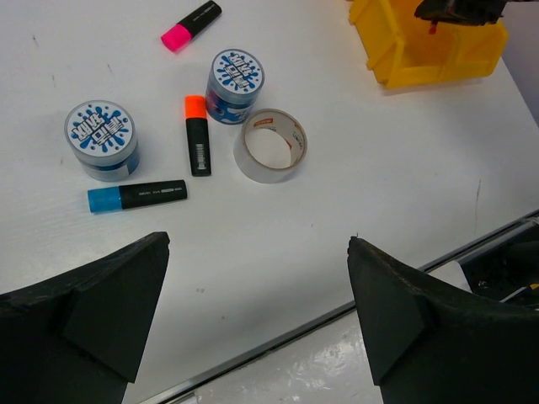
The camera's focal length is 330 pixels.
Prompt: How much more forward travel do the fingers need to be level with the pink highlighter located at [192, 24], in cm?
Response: 38.9 centimeters forward.

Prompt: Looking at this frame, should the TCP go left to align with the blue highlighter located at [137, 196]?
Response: yep

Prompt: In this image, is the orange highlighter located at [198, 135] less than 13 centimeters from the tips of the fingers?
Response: nope

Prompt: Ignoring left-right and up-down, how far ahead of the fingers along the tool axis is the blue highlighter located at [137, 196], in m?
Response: Looks like 0.157 meters.

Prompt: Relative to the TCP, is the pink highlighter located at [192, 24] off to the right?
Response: nope

